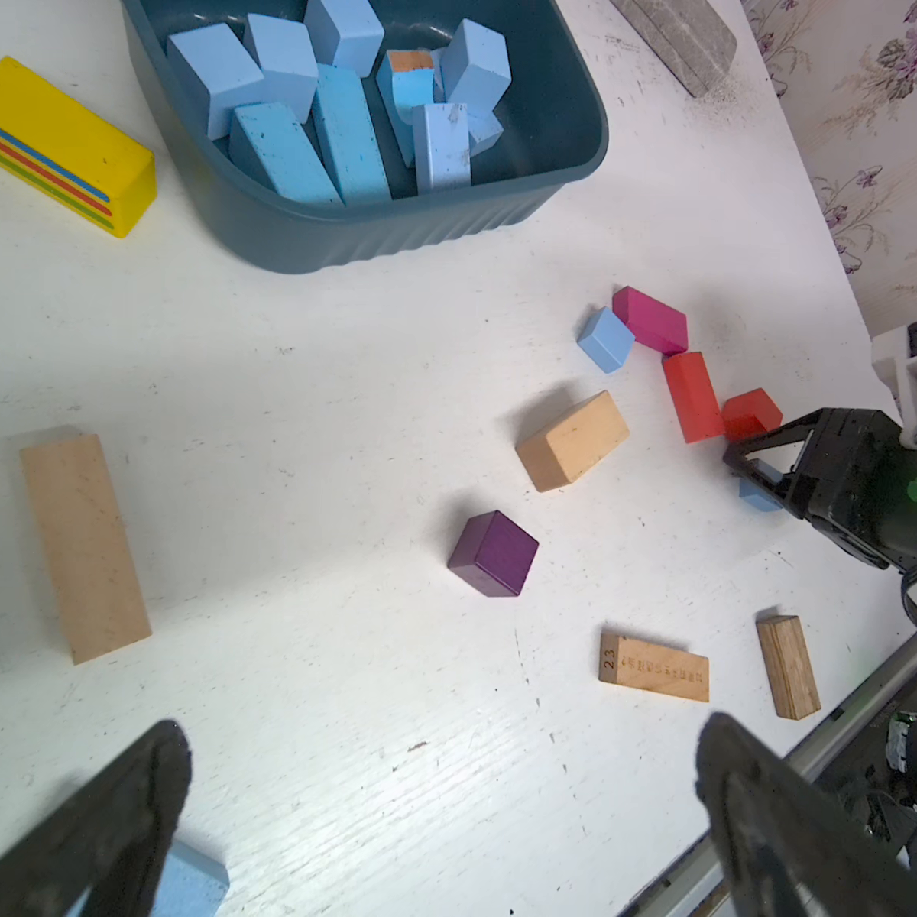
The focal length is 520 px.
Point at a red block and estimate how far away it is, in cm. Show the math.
Location: (686, 371)
Edges: (681, 354), (706, 439)
Size in the image = sqrt((706 - 681)**2 + (439 - 354)**2) = 89 px
True size ~ 6.0 cm
Depth = focal length * true size / size in the image = 520 * 6.0 / 89 = 35.1 cm
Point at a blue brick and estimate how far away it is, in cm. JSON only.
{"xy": [273, 154], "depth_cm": 23.8}
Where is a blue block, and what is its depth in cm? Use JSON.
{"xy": [212, 65], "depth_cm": 23.3}
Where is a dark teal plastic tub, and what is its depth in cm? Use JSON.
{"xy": [248, 208], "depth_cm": 19.9}
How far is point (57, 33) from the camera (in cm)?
23.7
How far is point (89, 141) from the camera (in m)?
0.206
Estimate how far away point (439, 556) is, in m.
0.265
